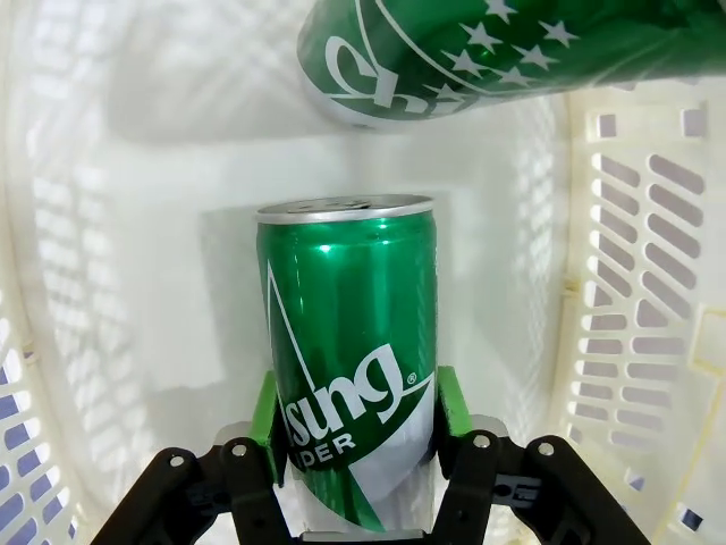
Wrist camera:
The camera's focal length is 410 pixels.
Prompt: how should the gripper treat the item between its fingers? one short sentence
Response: Squeeze the can's sides gently so the thin metal doesn't dent, and keep it upright in case it's open.

Prompt: Quick check: how far is the spot at (x=648, y=424) from the green can at (x=346, y=319)?
Response: 13.6 centimetres

Prompt: How far into the scene is the green can at (x=346, y=319), counting from the camera?
Response: 9.8 centimetres

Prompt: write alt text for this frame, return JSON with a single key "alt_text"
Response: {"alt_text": "Gripper with green-padded fingers around a green and white soda can in a white plastic basket, with another green item nearby"}

Prompt: Could you estimate how much farther the spot at (x=176, y=411) is from the camera than the spot at (x=124, y=115)?
Response: 2.8 centimetres

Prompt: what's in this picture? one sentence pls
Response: A black gripper with green finger pads is at a green and white drink can inside a white slotted basket, and a second green item with white stars lies at the top.

